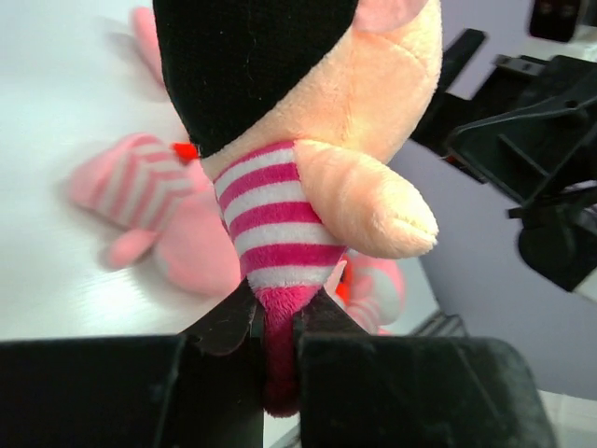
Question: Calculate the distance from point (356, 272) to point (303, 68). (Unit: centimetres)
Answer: Around 39.2 centimetres

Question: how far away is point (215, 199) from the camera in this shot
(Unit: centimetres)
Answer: Around 35.1 centimetres

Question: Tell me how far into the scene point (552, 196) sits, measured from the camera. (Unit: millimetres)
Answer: Around 314 millimetres

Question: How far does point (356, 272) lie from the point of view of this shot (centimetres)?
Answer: Around 47.0 centimetres

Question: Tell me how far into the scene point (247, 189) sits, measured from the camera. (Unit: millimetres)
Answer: Around 103 millimetres

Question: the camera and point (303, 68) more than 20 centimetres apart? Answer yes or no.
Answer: No

